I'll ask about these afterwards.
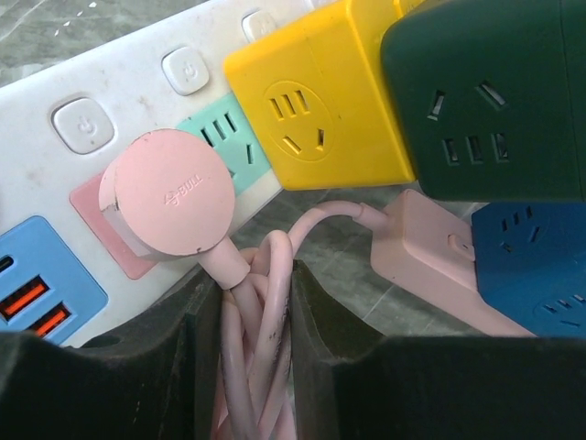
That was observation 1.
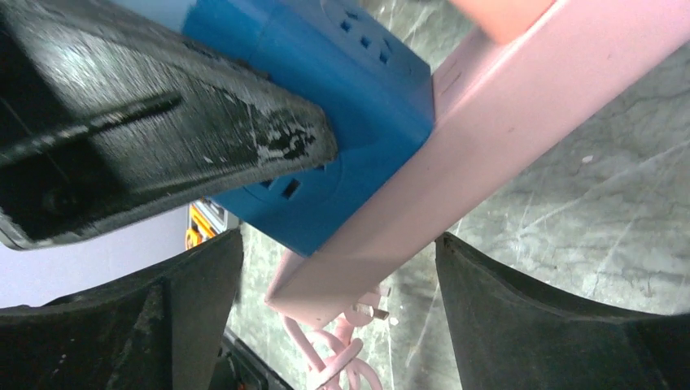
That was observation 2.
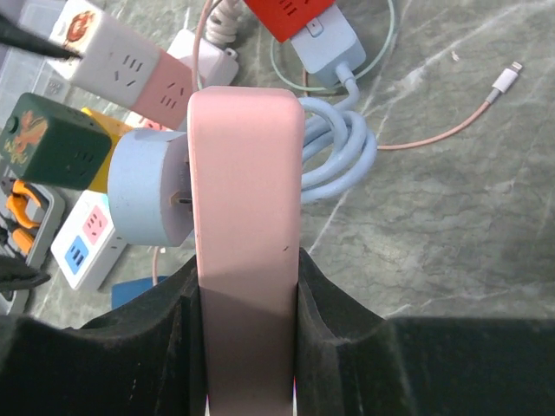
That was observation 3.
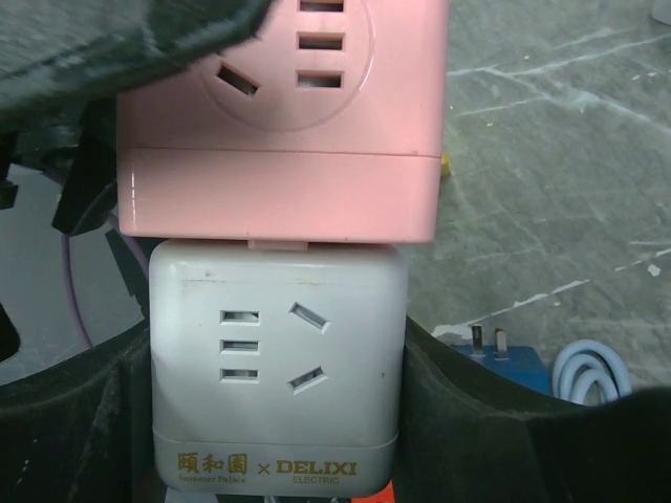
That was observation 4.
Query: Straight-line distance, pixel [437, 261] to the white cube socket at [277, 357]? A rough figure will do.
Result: 27 cm.
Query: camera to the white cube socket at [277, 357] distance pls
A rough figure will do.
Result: 9 cm.
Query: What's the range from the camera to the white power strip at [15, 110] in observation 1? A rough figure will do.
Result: 11 cm.
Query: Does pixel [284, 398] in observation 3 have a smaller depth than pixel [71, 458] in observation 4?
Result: No.
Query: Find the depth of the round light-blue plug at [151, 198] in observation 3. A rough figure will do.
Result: 10 cm.
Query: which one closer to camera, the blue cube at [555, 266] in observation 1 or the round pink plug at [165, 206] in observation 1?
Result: The round pink plug.
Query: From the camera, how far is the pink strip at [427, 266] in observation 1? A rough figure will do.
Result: 18 cm.
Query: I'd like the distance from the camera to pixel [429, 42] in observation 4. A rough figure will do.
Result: 8 cm.
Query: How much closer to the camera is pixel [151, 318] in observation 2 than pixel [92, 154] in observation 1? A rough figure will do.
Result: 3 cm.
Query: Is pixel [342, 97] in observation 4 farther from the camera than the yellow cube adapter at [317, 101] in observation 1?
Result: No.
